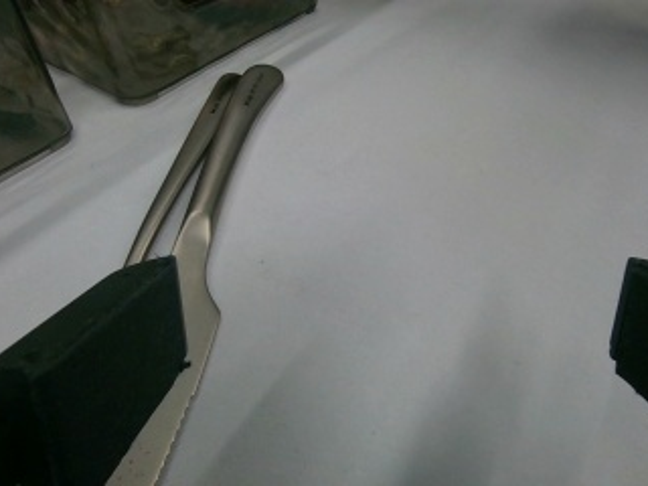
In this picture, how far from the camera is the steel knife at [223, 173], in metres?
Roughly 0.175 metres.

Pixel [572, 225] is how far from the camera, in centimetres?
Somewhere near 17.4 centimetres.

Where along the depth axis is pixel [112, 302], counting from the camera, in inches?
Somewhere near 2.7 inches.

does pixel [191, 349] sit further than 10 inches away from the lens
No.

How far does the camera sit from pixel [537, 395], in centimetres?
Depth: 12.7 centimetres.

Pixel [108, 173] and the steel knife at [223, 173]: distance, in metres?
That's roughly 0.045 metres.

